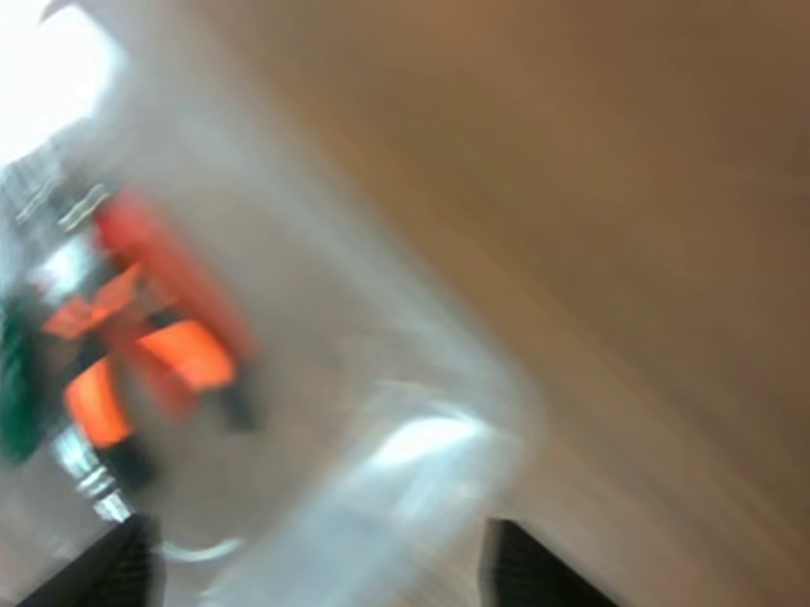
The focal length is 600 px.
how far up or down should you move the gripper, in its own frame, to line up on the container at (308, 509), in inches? 6 down
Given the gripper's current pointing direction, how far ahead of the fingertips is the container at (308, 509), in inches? 7
